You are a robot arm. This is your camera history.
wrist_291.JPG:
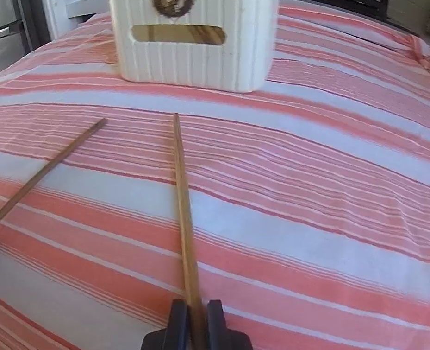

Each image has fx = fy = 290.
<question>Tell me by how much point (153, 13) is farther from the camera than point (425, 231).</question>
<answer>I'd say 7.8 centimeters.</answer>
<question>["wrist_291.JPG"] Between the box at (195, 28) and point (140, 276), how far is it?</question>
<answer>I'd say 21.3 centimeters.</answer>
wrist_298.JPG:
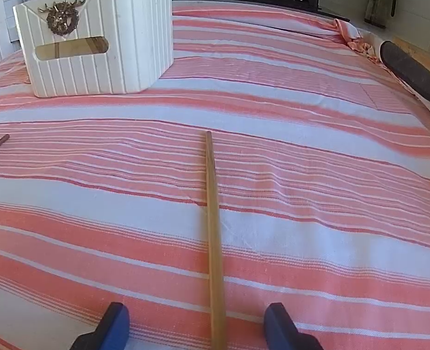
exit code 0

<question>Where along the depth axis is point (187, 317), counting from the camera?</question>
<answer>Its depth is about 10.9 centimeters.</answer>
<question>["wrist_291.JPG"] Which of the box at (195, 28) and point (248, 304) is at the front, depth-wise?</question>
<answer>Closer: point (248, 304)</answer>
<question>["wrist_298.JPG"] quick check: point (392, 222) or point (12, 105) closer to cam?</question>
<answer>It's point (392, 222).</answer>
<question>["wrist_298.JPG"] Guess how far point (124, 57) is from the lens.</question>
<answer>Looks like 25.1 centimeters.</answer>
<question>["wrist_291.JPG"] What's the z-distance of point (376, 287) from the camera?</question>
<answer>Depth: 12.5 centimeters.</answer>
